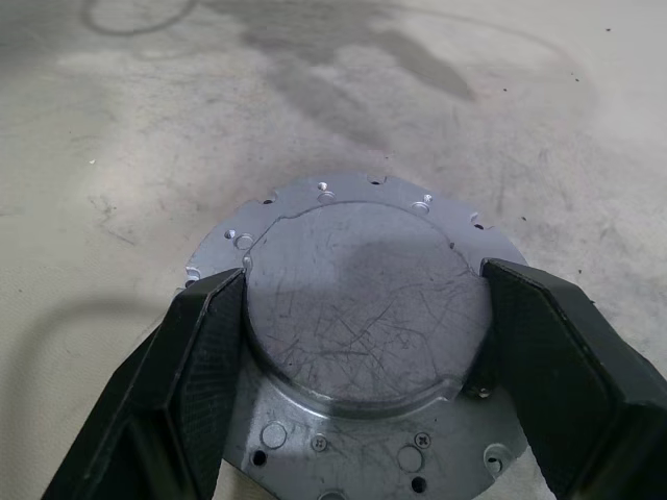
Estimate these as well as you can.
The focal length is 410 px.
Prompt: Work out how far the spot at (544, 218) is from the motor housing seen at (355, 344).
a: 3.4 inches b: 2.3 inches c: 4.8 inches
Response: c

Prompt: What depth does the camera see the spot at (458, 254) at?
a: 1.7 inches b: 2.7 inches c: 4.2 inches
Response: c

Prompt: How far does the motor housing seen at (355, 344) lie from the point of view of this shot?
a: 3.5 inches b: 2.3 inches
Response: a

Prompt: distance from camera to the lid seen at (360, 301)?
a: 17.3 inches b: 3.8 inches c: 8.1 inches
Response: b

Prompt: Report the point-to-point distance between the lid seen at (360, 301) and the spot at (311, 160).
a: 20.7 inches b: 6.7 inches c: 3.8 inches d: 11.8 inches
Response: c

